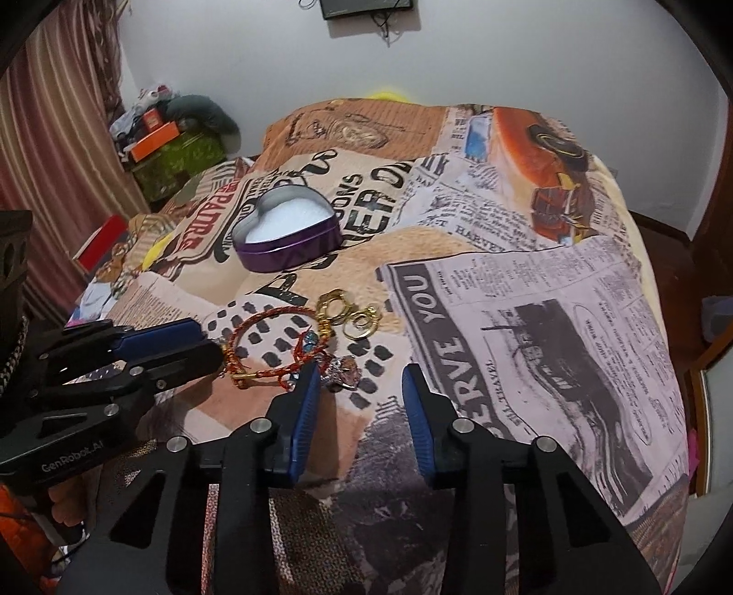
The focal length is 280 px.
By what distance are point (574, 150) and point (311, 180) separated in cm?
53.9

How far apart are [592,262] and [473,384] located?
220mm

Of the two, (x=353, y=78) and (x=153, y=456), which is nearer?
(x=153, y=456)

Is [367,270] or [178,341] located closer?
[178,341]

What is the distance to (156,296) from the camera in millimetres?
223

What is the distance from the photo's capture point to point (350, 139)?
1.609 ft

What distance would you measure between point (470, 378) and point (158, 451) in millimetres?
138

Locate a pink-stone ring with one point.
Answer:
(341, 371)

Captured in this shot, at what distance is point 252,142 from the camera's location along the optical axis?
4.730 ft

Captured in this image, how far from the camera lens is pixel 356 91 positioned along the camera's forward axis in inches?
43.15

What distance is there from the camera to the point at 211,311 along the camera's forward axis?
0.21 meters

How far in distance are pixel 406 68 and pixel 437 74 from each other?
0.472 feet

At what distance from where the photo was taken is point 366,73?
1009 millimetres

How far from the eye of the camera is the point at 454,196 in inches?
10.96

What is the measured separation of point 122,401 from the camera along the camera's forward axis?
3.10 inches

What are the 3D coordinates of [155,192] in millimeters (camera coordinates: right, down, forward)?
(-1238, -681, 1324)

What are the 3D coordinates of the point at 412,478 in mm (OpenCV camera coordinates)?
(22, 70, 96)

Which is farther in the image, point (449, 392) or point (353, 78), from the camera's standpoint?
point (353, 78)

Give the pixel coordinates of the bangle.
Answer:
(270,346)

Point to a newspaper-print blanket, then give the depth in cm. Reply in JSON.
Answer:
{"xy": [527, 330], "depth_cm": 16.8}
